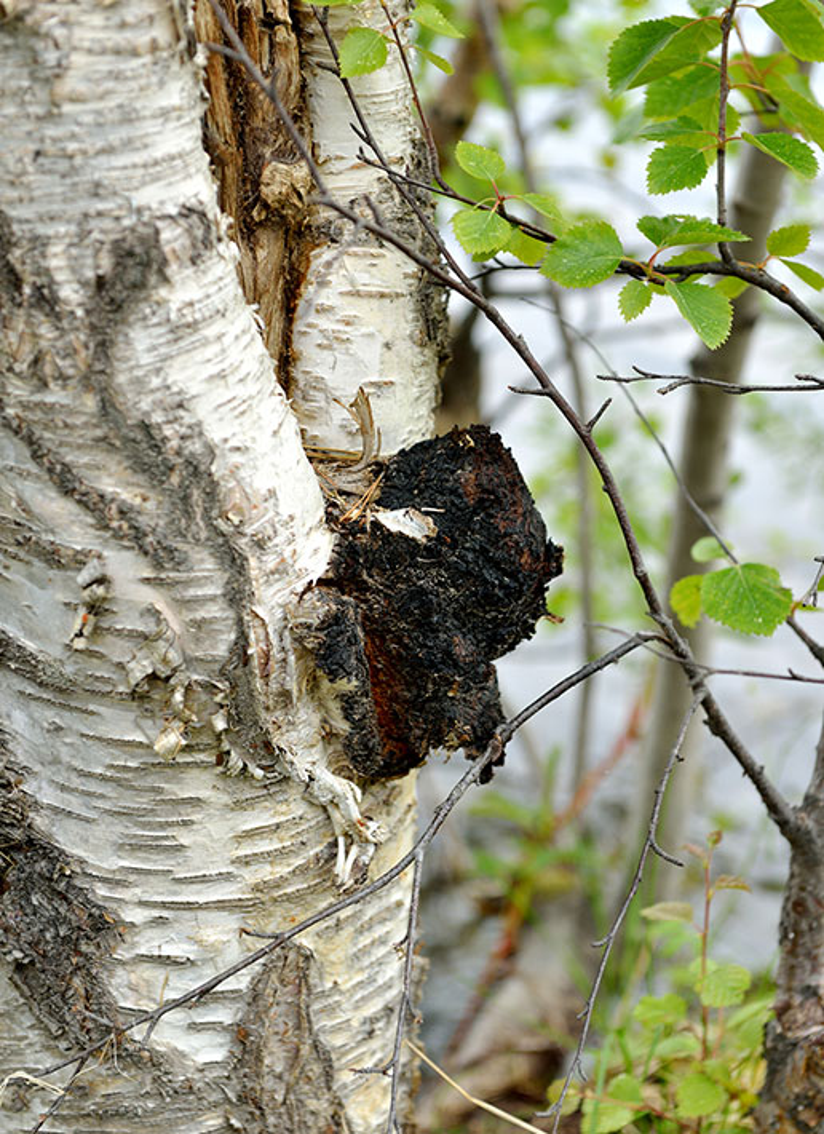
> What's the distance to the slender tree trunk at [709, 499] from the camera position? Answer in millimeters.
Maybe 1377 mm.
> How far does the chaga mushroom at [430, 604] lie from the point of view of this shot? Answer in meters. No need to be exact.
It's about 0.83 m away.
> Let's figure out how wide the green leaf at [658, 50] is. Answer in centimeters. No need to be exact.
3 cm
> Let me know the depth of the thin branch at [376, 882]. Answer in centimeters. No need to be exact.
Somewhere near 77 cm.
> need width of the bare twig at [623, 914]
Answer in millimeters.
That'd be about 5 mm.
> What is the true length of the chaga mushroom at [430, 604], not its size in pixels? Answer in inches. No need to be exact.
Roughly 8 in at its longest.
